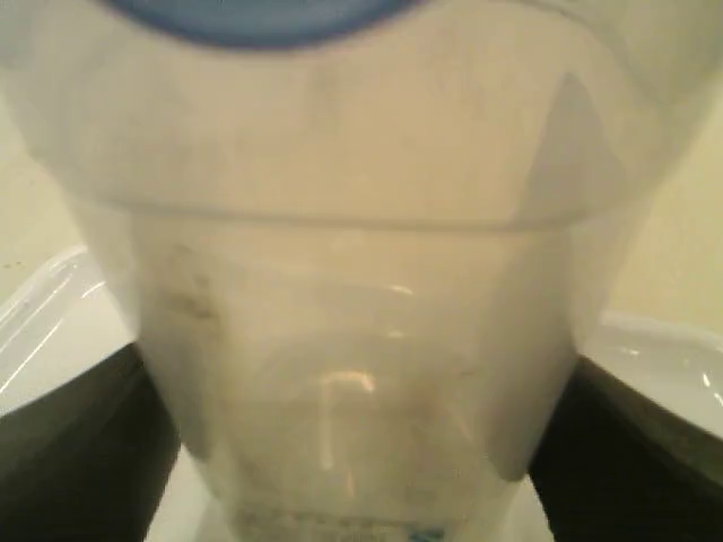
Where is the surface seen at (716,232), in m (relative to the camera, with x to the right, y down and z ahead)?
(0.152, -0.006, 0.239)

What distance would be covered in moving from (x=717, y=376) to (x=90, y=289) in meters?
0.22

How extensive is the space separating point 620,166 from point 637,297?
0.282ft

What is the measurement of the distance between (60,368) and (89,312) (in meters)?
0.03

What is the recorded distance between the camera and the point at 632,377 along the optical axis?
18.2 cm

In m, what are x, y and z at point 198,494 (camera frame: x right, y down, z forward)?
(-0.045, 0.070, 0.158)

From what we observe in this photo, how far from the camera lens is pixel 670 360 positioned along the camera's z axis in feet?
0.61

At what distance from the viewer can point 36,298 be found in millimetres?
210

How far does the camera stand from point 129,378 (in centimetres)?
9.1

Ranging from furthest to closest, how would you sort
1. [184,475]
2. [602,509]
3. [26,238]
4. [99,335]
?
[26,238] > [99,335] > [184,475] > [602,509]

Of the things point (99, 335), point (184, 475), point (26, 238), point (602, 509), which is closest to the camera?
point (602, 509)

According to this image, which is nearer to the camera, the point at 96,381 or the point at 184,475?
the point at 96,381

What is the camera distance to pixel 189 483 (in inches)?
6.30

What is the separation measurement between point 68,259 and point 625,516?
8.46 inches

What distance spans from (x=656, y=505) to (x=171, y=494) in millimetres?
129

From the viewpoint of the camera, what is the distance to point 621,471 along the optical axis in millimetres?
82

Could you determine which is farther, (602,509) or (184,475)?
(184,475)

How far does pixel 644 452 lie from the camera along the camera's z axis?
3.02 inches

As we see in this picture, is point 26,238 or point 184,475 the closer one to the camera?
point 184,475

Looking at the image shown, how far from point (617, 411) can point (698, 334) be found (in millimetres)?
131

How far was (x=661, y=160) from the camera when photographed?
0.28 metres

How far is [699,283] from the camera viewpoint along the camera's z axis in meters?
0.22

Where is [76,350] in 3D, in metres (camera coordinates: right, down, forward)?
(-0.099, 0.037, 0.197)
